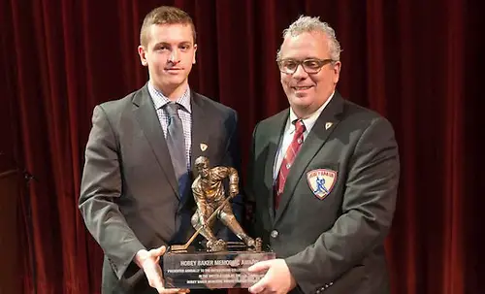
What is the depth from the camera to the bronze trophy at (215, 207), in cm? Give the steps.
Edge pixels: (204, 156), (205, 289)
Real size parallel to the image plane ≈ 35.1 cm
Size in the image = sqrt((205 - 204)^2 + (289 - 156)^2) = 133 px
Focal length ≈ 610 px
Depth = focal length * real size / size in the image = 610 * 35.1 / 133 = 161.0 cm
